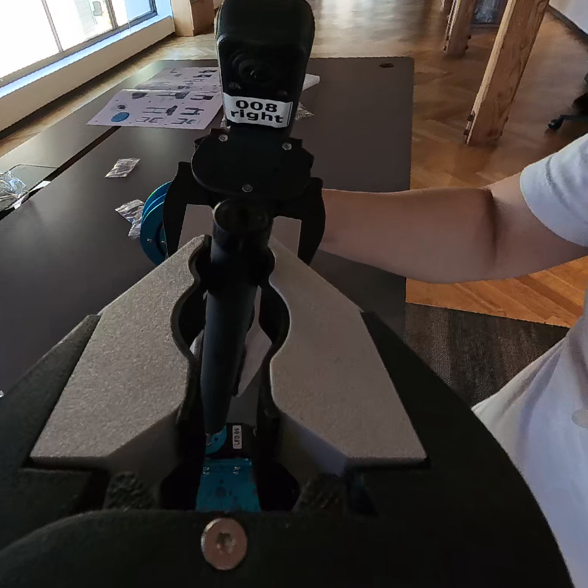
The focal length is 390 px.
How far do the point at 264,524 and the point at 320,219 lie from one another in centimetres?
18.8

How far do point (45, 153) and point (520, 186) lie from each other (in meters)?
0.775

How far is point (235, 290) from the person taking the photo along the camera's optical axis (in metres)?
0.123

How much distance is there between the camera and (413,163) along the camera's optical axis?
109.73 inches

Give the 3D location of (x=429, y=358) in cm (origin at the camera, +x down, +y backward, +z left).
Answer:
(24.7, -165.2, -52.1)

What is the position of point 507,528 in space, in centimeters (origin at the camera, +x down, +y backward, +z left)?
(3.3, -6.2, -2.9)

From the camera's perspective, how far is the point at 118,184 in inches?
23.39

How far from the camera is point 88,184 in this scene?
59.5 cm

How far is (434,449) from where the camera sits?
71 mm

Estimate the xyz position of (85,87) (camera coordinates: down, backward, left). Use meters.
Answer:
(-2.525, -4.229, 2.533)

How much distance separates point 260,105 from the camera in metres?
0.213

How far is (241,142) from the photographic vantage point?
0.769 ft

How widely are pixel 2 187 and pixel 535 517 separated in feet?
2.526

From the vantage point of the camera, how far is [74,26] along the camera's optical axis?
4.201 m

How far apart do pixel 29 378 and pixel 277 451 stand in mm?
52

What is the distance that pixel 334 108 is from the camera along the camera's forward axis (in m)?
0.797

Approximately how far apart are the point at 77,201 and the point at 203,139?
1.401 feet
